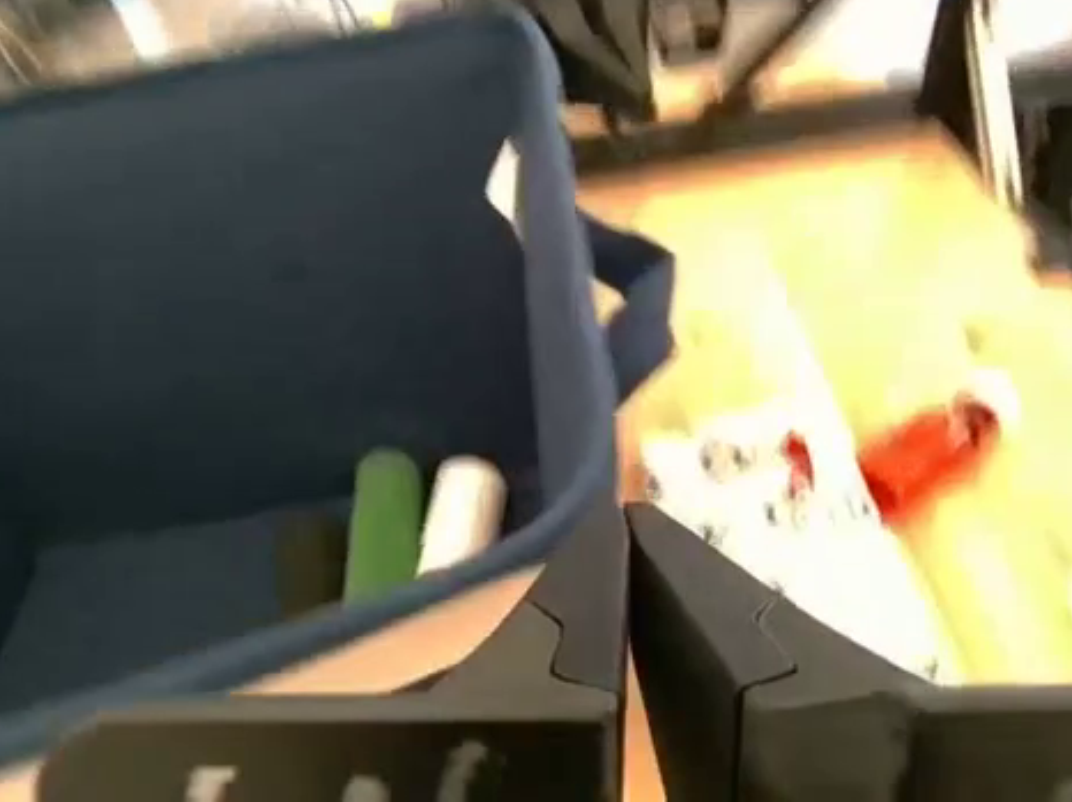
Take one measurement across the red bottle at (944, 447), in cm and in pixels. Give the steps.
Real size: about 3.9 cm
Edge pixels: (923, 413), (963, 477)
Size in pixels = sqrt((963 - 923)^2 + (477 - 413)^2) = 75 px
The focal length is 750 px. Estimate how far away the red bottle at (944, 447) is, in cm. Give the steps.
Depth = focal length * real size / size in pixels = 750 * 3.9 / 75 = 39.0 cm
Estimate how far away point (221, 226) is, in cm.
32.2
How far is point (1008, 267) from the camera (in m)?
0.495
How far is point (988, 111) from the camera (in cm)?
56.3
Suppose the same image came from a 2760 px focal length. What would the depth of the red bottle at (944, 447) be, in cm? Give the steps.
Depth = focal length * real size / size in pixels = 2760 * 3.9 / 75 = 143.5 cm
